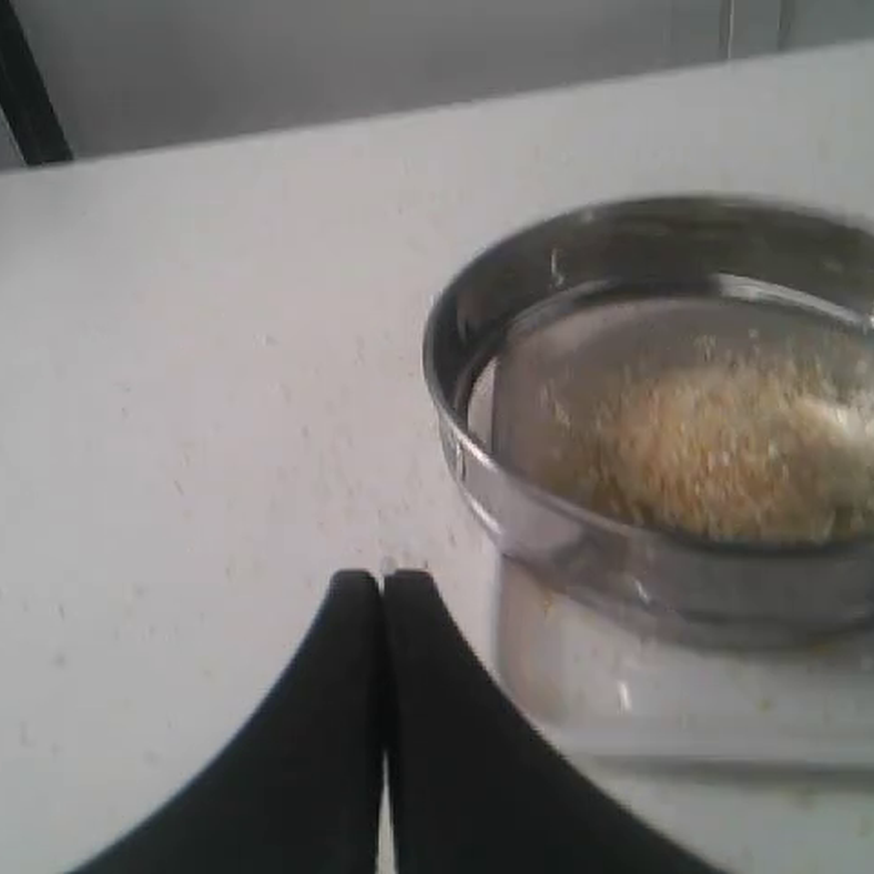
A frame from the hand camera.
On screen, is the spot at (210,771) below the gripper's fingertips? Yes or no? Yes
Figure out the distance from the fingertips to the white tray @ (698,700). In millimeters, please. Approx. 193 mm
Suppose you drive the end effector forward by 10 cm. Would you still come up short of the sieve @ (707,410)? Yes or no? Yes
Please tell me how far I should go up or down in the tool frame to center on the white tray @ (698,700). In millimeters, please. Down by 111 mm
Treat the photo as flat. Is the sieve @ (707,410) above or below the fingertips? Above
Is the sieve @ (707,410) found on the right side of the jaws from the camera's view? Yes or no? Yes
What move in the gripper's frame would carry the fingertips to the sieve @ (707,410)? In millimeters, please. Right by 124 mm, then down by 50 mm, then forward by 209 mm
